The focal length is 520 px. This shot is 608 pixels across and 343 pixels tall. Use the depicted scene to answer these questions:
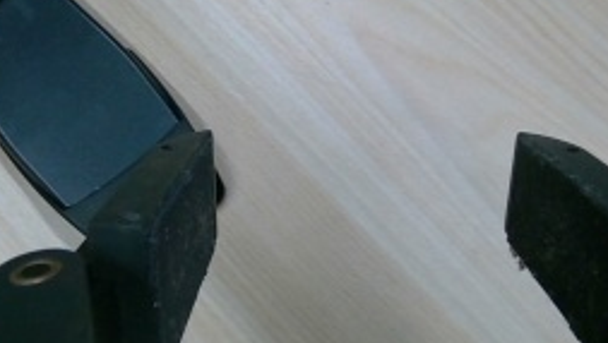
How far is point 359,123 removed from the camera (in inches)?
7.41

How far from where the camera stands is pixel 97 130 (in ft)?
0.54

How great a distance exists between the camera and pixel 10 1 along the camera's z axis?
0.17m

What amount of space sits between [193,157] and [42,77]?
0.340 ft

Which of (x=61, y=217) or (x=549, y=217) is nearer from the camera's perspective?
(x=549, y=217)

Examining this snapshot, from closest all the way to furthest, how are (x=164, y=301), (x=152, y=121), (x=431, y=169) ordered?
(x=164, y=301) → (x=152, y=121) → (x=431, y=169)

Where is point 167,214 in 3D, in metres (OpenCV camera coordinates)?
(-0.019, 0.006, 0.075)

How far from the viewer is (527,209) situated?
0.299 feet

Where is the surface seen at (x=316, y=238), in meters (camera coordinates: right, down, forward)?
(0.004, 0.022, 0.177)

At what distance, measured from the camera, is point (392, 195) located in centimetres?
18.3

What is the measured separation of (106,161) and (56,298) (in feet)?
0.34

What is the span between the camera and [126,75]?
6.63 inches

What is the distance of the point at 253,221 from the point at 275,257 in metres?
0.01

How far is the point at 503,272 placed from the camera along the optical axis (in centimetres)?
18.0

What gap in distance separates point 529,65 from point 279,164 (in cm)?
10.6

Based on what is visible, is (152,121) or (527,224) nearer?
(527,224)

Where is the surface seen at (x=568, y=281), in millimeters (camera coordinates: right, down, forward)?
(41, 17, 80)

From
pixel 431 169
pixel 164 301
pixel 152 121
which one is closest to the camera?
pixel 164 301

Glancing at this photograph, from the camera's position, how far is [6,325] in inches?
2.32

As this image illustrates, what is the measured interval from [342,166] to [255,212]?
0.03 m

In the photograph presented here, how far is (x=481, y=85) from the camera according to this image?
0.20m

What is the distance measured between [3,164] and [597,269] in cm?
17.3
